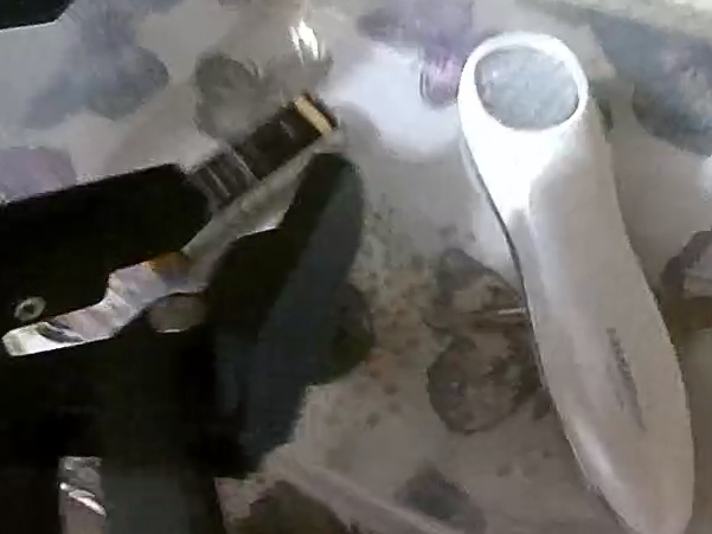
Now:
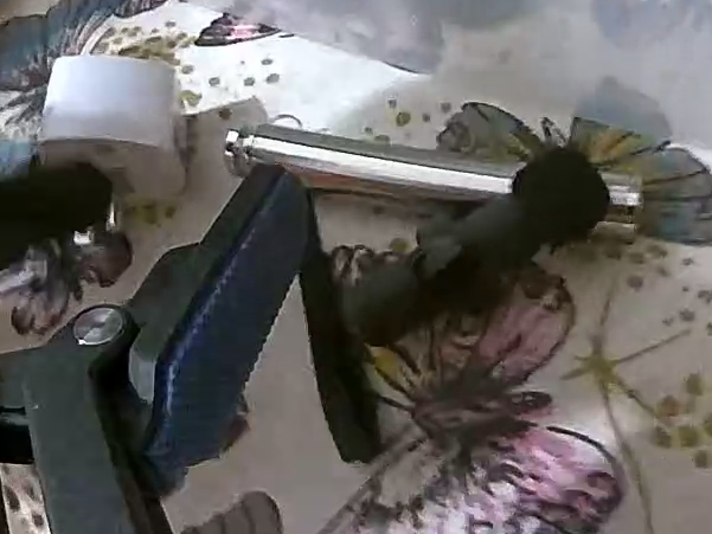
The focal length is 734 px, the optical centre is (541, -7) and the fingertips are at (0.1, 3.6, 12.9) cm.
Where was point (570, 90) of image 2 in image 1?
[388, 473]
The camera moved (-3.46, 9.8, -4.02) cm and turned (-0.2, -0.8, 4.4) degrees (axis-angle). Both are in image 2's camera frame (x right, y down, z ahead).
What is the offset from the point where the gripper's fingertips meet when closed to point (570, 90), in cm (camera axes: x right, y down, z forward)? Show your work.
Match in image 1: (388, 473)
Lens distortion: too large to triangulate
Depth ≈ 17.9 cm
Right of the camera = (x - centre x) · depth / focal length = (570 - 541) · 17.9 / 734 = 0.7 cm
Down from the camera = (y - centre y) · depth / focal length = (90 - (-7)) · 17.9 / 734 = 2.4 cm
From the fingertips = (right, down, depth) - fingertips = (0.7, 2.4, 17.9) - (0.1, 3.6, 12.9) = (0.6, -1.2, 5.0) cm
Between the fingers? no
